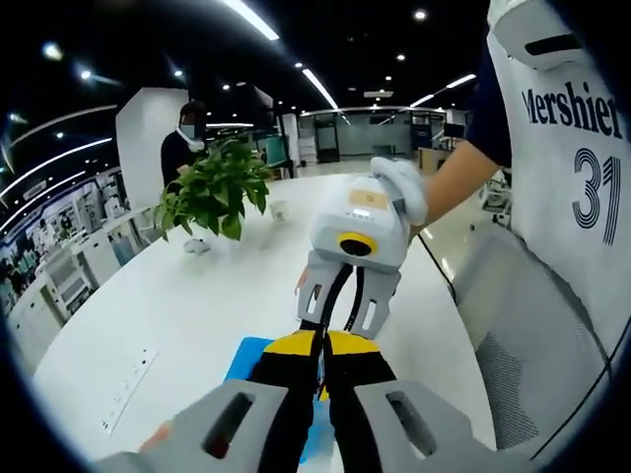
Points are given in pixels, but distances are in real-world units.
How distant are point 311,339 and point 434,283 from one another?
0.385m

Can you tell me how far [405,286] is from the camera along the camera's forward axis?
0.401 metres

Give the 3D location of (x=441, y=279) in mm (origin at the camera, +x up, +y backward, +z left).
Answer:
(-95, -393, -271)

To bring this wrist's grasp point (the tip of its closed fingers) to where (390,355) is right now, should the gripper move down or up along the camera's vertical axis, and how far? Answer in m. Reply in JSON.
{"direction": "down", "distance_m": 0.124}

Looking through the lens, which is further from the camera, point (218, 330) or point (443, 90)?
point (443, 90)

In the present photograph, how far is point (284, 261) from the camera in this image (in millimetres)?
552

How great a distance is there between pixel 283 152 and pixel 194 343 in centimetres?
167.2

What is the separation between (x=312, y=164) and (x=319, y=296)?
6.215 metres

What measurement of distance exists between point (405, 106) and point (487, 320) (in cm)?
641.9

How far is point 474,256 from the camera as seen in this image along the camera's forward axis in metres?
0.319

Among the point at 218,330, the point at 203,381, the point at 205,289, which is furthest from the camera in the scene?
the point at 205,289

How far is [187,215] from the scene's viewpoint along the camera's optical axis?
1.589 feet

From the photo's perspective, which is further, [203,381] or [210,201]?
[210,201]

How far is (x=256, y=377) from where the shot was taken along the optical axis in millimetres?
60

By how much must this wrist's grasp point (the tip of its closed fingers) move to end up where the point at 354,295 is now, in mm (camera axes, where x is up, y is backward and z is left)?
(-61, -289, -70)

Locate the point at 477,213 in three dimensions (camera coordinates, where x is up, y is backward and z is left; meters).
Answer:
(0.349, -2.472, -2.440)

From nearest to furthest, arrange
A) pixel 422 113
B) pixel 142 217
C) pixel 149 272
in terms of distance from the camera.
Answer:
pixel 149 272 < pixel 142 217 < pixel 422 113

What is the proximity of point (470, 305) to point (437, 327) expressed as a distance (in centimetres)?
9.3

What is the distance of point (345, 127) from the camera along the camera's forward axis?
546.3 centimetres

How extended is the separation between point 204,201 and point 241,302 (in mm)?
283

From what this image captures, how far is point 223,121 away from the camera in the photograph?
14.389 ft

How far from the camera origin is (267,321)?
1.191 ft

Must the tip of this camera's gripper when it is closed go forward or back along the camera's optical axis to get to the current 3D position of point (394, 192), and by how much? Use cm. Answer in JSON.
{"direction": "forward", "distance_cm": 2.7}

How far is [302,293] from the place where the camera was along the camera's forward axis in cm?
18.2

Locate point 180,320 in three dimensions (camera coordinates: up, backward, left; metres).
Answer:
(-0.191, -0.363, 0.310)

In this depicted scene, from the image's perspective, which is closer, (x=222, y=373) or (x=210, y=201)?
(x=222, y=373)

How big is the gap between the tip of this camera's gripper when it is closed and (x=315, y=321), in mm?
54
